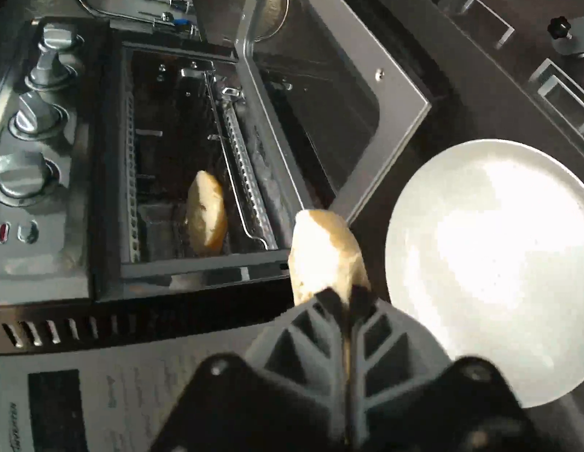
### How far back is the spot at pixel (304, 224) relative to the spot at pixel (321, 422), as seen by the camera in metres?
About 0.076 m

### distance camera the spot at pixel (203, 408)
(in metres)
About 0.073 m

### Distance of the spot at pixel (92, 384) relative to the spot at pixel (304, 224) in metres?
About 0.161 m

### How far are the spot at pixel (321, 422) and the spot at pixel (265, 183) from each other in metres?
About 0.414 m

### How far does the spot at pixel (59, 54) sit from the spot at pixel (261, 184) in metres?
About 0.277 m

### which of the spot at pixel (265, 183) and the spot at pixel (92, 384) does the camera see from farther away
The spot at pixel (265, 183)

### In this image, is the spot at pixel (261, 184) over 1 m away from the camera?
Nope

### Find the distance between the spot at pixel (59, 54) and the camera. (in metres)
About 0.362 m

